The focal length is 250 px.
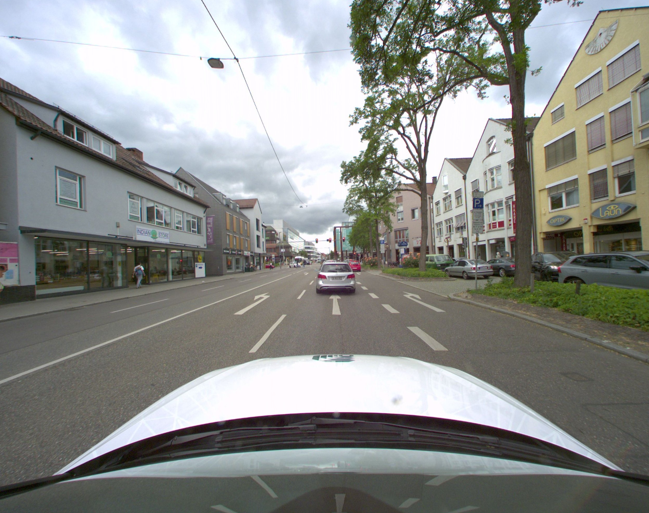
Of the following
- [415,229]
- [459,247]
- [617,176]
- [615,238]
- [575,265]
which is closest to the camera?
[575,265]

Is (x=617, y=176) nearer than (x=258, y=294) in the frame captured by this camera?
No

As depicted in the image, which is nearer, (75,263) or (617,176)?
(617,176)

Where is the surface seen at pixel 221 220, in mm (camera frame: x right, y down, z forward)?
(-13109, -4471, 32499)

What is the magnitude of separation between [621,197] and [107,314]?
1046 inches

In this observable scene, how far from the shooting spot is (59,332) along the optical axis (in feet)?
19.5

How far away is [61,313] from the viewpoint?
9.39 metres

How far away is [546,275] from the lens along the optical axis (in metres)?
12.4

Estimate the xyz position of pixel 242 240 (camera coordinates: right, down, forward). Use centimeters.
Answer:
(-1280, -246, 3953)

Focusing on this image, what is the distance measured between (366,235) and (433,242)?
12336mm

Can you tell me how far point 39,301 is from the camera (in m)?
11.8

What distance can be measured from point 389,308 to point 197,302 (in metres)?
7.34

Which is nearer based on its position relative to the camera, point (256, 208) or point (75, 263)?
point (75, 263)

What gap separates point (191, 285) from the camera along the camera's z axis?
62.0ft

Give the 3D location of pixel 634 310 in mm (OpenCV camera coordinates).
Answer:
(5607, 958, 4459)

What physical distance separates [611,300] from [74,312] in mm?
15808

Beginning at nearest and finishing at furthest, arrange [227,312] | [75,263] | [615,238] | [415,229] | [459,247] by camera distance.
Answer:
[227,312] → [615,238] → [75,263] → [459,247] → [415,229]

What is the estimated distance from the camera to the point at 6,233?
11531mm

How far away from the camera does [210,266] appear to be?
106ft

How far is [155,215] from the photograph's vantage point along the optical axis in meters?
24.9

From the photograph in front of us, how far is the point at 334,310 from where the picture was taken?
7.73m

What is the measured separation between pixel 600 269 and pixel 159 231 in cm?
2470

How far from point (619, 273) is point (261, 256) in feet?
189
